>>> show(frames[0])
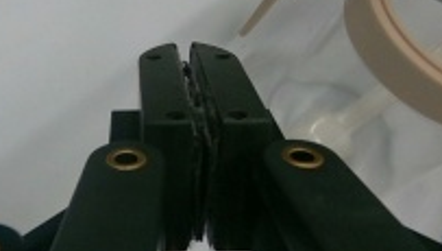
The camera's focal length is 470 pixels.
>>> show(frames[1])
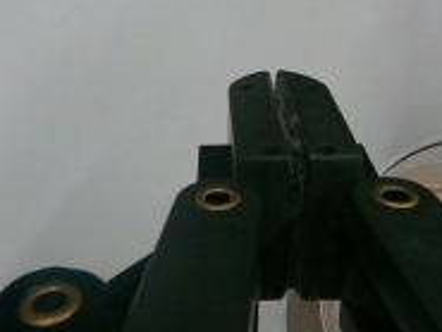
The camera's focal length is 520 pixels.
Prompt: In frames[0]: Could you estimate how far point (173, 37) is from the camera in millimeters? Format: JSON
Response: {"result_mm": 261}

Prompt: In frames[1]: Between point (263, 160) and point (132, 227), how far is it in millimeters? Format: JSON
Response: {"result_mm": 135}

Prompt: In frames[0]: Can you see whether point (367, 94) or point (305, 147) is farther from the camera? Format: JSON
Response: {"result": "point (367, 94)"}

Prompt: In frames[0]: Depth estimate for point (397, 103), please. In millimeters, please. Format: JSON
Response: {"result_mm": 194}

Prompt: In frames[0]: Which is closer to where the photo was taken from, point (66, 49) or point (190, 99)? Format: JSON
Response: {"result": "point (190, 99)"}

